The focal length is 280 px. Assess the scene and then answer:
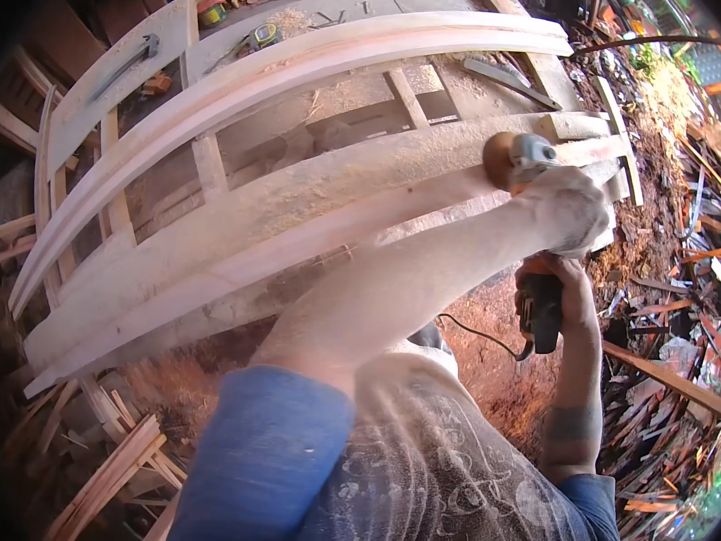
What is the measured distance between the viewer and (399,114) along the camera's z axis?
2.258 feet

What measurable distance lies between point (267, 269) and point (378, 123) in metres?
0.595

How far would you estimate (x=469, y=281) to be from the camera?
0.204 m

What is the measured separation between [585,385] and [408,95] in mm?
578

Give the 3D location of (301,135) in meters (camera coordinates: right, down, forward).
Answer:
(-0.183, -0.415, 0.766)

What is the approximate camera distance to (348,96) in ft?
3.894

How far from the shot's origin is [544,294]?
0.895 ft

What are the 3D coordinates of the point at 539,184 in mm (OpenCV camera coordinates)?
(174, -86, 220)

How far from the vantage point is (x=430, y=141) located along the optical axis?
0.424m

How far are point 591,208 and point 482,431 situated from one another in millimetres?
256

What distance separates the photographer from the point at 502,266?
208 mm

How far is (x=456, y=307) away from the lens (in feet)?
4.419

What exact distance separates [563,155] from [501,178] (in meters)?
0.162

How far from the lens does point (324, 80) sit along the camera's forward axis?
441 mm

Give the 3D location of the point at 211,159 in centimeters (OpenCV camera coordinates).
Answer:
(-29.5, -22.1, 46.0)

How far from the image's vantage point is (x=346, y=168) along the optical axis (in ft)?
1.384
